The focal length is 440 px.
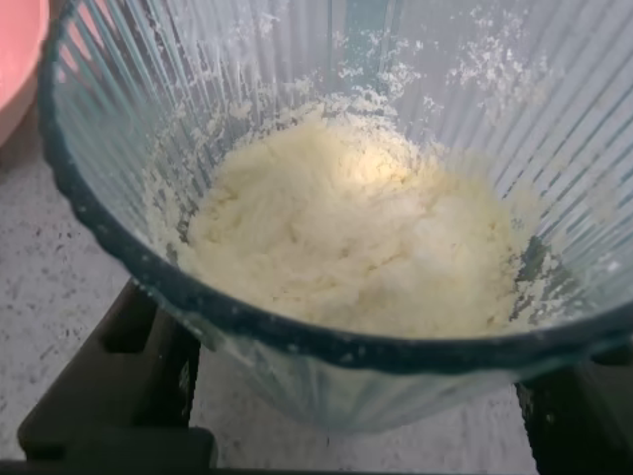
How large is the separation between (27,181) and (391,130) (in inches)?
6.92

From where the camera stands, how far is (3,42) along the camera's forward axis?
186 millimetres

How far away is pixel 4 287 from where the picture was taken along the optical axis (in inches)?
7.42

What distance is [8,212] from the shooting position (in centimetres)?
19.8

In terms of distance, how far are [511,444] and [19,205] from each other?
1.048 feet

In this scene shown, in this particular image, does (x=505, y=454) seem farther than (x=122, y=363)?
Yes

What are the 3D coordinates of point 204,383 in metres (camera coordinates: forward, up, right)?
(0.212, -0.072, -0.055)

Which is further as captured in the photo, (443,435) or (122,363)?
(443,435)

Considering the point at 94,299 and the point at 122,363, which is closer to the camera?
the point at 122,363

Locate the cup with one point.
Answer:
(383, 225)

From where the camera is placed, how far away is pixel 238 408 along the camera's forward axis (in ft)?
0.709

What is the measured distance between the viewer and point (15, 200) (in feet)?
0.660

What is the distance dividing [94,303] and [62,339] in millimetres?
20

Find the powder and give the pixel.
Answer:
(357, 238)

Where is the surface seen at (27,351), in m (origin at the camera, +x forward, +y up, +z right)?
(0.185, -0.049, -0.125)

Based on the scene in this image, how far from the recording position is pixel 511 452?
282 millimetres

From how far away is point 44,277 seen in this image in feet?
0.645

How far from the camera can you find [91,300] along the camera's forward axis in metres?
0.202

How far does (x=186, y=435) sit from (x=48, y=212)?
18.3 centimetres
